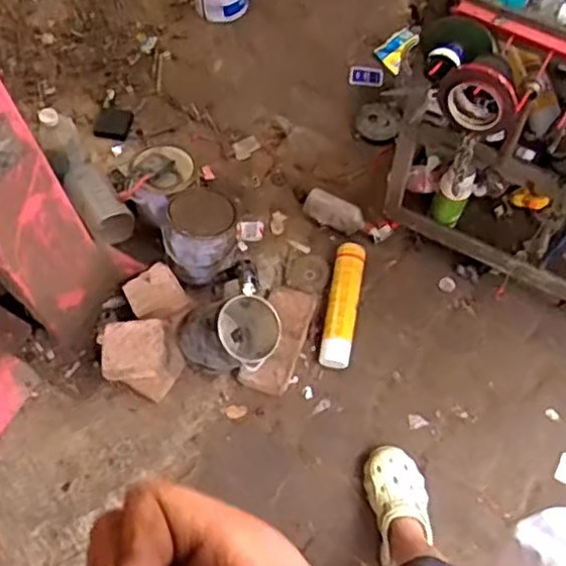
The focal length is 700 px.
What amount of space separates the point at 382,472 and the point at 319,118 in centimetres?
87.5

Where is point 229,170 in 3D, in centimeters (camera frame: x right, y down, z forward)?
(-13.3, -28.2, 175.6)

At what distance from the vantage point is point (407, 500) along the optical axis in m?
1.350

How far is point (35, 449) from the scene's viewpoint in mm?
1476

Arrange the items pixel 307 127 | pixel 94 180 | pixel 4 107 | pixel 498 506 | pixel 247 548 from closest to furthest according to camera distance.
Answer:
pixel 247 548 < pixel 4 107 < pixel 498 506 < pixel 94 180 < pixel 307 127

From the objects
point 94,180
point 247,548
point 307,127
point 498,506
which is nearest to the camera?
point 247,548

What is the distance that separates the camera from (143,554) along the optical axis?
22.9cm

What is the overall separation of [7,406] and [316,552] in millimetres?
717

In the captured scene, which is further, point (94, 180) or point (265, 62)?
point (265, 62)

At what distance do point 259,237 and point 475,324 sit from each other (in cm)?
53.4

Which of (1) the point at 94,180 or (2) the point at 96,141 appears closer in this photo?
(1) the point at 94,180

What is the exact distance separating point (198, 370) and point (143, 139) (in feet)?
2.105

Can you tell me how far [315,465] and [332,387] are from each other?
167mm

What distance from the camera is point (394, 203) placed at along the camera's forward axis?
1519 mm

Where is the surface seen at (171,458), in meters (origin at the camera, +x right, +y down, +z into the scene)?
(-0.233, 0.366, 1.470)

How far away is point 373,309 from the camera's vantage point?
1585 mm

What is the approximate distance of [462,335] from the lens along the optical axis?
1.580m

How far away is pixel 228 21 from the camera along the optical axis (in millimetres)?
1927

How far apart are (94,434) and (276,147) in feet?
2.660

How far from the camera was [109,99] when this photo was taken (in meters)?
1.845

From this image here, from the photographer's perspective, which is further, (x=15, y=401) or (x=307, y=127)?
(x=307, y=127)

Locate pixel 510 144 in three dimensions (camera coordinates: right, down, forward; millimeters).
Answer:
(355, -216, 1097)

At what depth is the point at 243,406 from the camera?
59.31 inches
